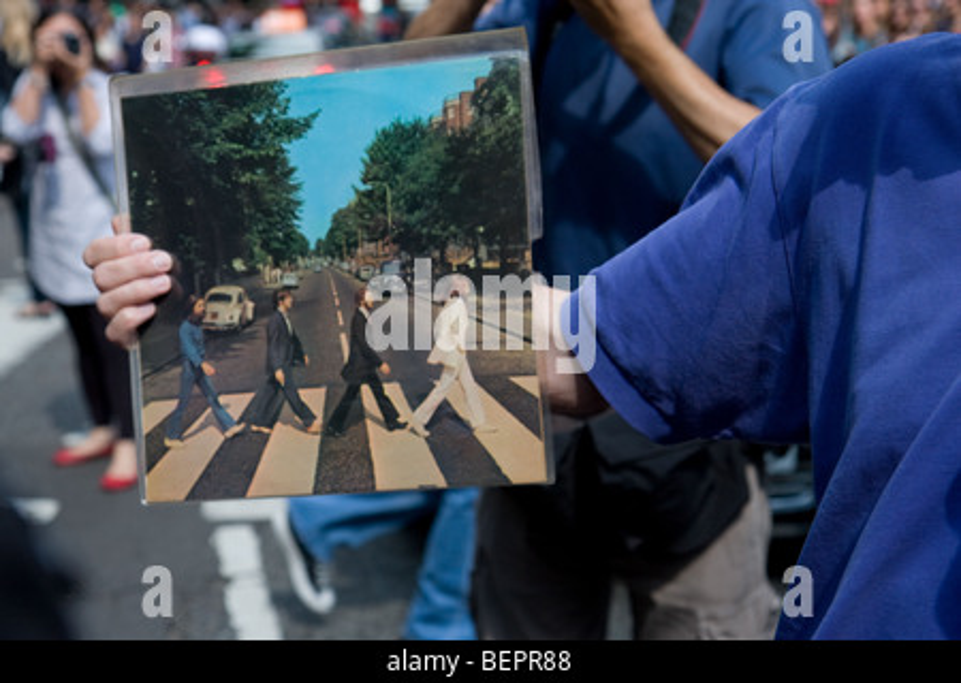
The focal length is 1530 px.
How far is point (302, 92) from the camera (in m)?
1.192
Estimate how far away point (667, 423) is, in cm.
125.5
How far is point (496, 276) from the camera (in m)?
1.194
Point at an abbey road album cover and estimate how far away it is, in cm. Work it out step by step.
Location: (338, 269)
Endpoints: (321, 491), (355, 52)
Size in pixels = √((355 − 321)² + (491 − 52)²) = 440 px
True size ≈ 35.1 cm
Distance = focal length × true size ÷ size in pixels = 1530 × 35.1 ÷ 440 = 122.1 cm
